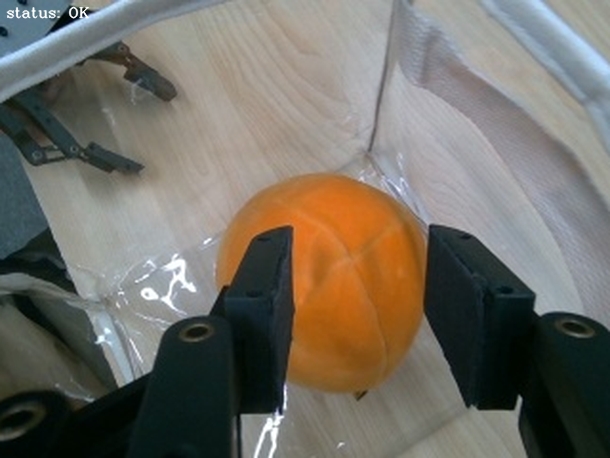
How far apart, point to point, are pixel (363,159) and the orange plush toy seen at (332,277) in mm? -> 175 mm
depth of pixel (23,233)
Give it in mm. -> 1041 mm
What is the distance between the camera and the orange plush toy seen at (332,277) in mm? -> 171 mm
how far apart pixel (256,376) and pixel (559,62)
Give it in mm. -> 116 mm
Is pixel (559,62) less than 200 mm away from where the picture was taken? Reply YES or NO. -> YES
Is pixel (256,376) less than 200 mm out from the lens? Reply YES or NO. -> YES
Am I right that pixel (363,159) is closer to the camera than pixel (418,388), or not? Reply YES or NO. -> NO
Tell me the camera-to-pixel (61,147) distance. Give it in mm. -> 294 mm
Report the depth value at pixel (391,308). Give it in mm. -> 177 mm
